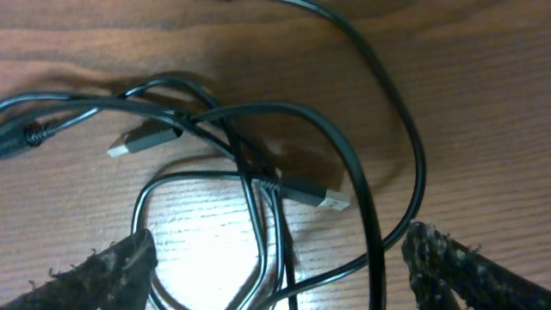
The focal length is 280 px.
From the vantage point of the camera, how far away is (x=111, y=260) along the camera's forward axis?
0.235 ft

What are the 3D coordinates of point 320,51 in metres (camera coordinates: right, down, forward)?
(0.024, -0.051, 0.140)

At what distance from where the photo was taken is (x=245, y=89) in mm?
142

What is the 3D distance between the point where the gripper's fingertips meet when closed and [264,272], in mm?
64

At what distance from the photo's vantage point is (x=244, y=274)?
0.15m

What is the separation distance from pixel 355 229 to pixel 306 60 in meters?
0.09

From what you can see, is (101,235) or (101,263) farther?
(101,235)

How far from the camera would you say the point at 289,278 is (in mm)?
152

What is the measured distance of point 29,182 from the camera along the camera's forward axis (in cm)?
14.7

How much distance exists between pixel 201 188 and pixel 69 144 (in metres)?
0.07

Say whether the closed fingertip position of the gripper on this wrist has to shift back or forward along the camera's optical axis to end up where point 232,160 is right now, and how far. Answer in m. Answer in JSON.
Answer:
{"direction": "forward", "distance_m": 0.050}

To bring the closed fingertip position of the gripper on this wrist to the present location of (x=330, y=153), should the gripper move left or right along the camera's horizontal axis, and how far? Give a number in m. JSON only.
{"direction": "right", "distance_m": 0.030}

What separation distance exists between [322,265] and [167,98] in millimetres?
121

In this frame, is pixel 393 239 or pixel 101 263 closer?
pixel 101 263

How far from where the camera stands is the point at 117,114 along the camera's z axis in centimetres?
14.3

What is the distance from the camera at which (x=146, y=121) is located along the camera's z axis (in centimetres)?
14.3

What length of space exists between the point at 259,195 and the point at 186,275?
61 mm

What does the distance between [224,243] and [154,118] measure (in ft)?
0.24

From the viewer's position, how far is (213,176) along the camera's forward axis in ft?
0.48

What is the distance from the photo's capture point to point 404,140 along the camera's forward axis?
14.5 centimetres

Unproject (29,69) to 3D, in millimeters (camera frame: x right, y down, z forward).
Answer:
(-123, -43, 140)

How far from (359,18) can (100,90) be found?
5.33 inches

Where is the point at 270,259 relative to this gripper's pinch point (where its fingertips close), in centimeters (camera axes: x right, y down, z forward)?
(-0.1, 2.3, 5.8)

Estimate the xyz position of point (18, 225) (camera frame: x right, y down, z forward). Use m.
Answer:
(-0.138, 0.039, 0.150)
